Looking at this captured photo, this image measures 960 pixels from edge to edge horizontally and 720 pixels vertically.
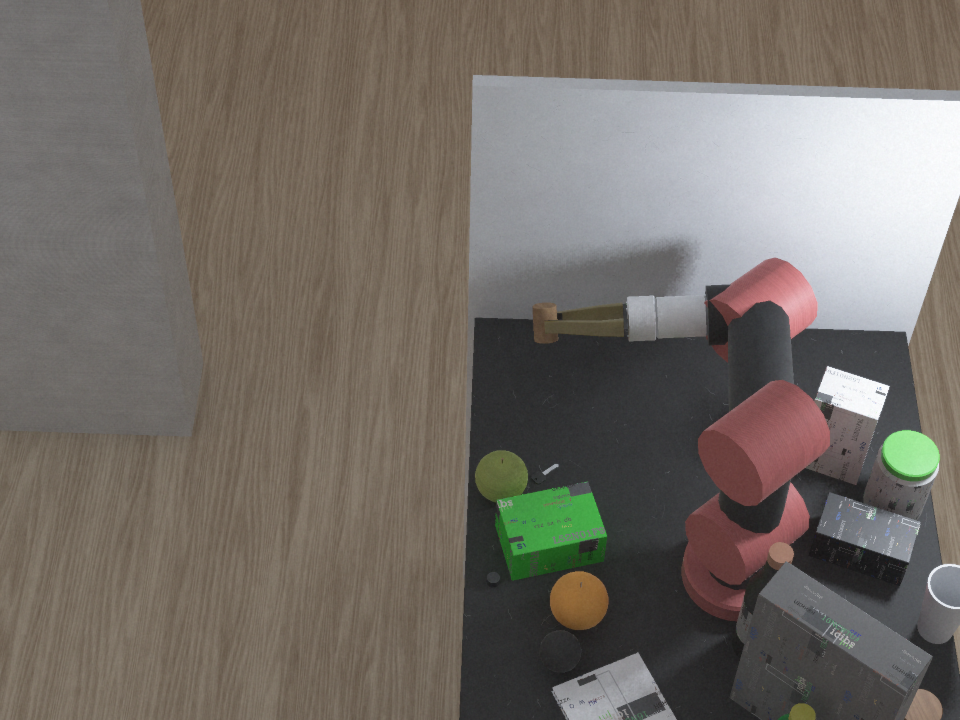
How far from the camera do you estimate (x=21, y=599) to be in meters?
3.213

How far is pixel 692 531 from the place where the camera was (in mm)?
2277

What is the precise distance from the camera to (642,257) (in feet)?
8.315

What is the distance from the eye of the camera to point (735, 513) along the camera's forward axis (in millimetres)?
2202

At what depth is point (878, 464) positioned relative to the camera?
2.369m

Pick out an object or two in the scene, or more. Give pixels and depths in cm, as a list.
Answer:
- cylinder [539,321]: 241.3 cm

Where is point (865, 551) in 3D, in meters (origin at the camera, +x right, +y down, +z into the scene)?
(0.517, 0.257, 2.345)

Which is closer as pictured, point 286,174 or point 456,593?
point 456,593

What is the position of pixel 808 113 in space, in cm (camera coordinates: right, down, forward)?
(43.2, -32.4, 230.1)

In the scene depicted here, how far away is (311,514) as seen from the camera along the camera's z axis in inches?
131.41

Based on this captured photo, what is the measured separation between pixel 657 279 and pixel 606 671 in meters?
0.610

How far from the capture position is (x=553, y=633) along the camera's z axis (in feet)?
7.438

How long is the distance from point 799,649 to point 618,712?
0.280 metres

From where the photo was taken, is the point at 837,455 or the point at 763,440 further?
the point at 837,455

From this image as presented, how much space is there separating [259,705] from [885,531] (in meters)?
1.248

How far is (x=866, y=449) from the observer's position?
94.79 inches

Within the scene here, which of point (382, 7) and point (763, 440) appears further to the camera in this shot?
point (382, 7)

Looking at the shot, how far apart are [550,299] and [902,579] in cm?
65.6
